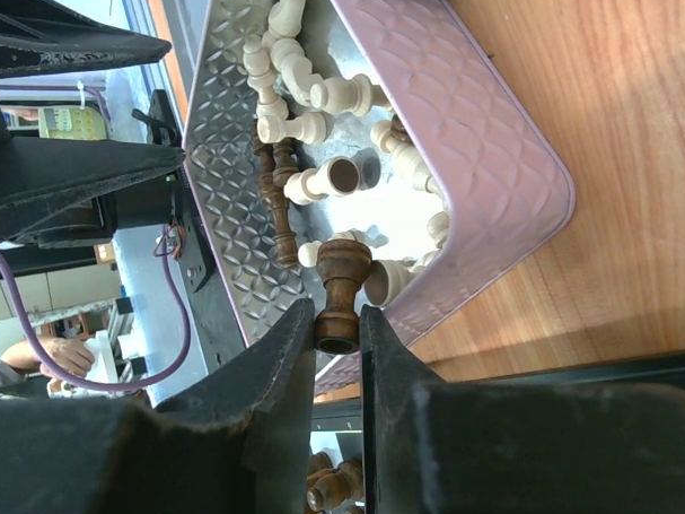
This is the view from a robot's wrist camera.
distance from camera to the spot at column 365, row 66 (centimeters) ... 20.9
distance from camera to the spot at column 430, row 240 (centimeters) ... 19.4
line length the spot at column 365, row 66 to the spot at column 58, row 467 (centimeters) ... 20.4
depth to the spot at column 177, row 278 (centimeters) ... 55.6
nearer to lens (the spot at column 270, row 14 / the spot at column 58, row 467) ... spot at column 58, row 467
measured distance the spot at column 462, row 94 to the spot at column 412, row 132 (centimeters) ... 2.9
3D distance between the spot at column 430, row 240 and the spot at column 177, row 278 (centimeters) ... 42.5
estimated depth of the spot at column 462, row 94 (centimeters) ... 14.0
